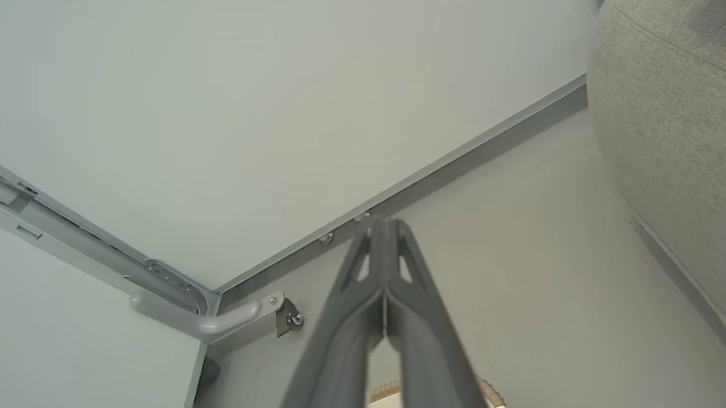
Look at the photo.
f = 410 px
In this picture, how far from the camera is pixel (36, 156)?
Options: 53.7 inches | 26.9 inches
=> 26.9 inches
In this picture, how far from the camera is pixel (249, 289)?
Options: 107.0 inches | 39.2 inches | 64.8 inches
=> 39.2 inches
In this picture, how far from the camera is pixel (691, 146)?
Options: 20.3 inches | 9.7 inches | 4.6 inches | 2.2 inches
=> 9.7 inches
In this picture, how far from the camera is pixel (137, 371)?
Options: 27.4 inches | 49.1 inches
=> 27.4 inches
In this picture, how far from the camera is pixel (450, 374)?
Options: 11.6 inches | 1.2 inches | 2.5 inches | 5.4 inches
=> 2.5 inches
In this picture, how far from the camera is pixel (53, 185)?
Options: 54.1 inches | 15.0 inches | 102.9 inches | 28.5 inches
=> 28.5 inches
